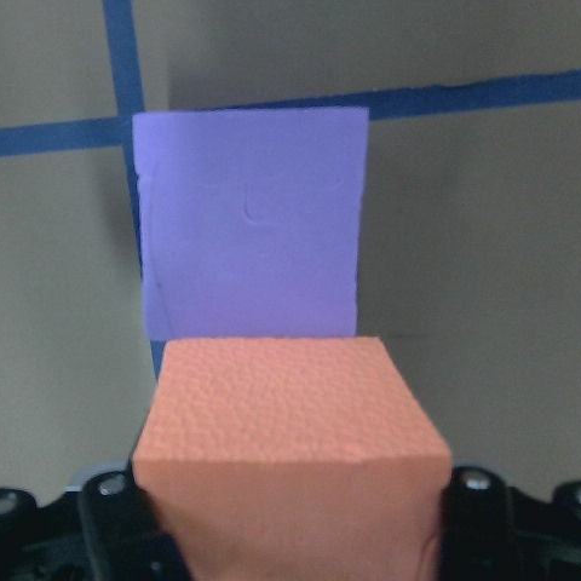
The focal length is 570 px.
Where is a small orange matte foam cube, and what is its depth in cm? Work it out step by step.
Pixel: (291, 460)
Opposite edges: (133, 459), (450, 459)
Span in the image = 450 - 133 = 317 px
True span ≈ 5.9 cm
Distance = focal length · true span / span in the image = 570 · 5.9 / 317 = 10.6 cm
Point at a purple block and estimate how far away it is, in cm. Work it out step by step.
Pixel: (249, 194)
Opposite edges: (250, 110), (254, 335)
Span in the image = √((254 - 250)² + (335 - 110)²) = 225 px
True span ≈ 5.8 cm
Distance = focal length · true span / span in the image = 570 · 5.8 / 225 = 14.7 cm
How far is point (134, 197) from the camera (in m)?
0.209
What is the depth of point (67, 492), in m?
0.107
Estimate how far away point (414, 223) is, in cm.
20.7
